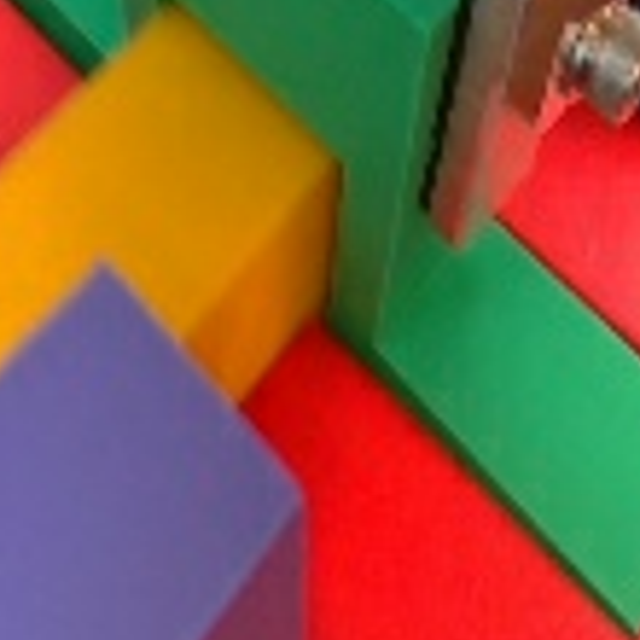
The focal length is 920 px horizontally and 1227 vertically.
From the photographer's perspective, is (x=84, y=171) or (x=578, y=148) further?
(x=578, y=148)

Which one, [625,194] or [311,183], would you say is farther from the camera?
[625,194]

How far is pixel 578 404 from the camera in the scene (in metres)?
0.153

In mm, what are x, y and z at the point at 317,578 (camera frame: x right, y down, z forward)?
(-1, 29, 140)

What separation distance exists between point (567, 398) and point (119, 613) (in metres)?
0.094

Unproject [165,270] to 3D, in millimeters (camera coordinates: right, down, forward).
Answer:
(-22, -5, 127)

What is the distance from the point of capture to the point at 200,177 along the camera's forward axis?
133mm

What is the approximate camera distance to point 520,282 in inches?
6.32

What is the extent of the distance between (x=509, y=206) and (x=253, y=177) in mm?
55

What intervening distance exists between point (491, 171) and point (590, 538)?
0.153 ft

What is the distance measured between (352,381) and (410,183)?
3.4cm

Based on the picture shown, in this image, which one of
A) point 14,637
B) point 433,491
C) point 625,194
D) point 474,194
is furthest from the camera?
point 625,194

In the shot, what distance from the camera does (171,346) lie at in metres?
0.090

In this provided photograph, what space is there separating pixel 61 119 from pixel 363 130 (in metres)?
0.047

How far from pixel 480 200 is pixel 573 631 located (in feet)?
0.162

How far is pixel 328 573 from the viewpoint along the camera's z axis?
140mm

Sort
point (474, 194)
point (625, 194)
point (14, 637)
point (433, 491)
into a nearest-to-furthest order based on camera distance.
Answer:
point (14, 637) < point (474, 194) < point (433, 491) < point (625, 194)

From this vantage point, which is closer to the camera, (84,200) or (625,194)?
(84,200)

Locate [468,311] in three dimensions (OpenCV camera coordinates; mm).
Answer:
(25, -1, 158)

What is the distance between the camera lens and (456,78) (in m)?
0.118

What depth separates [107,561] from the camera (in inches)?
3.22

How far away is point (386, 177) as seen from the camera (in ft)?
0.421

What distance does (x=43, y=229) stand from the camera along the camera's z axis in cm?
12.9
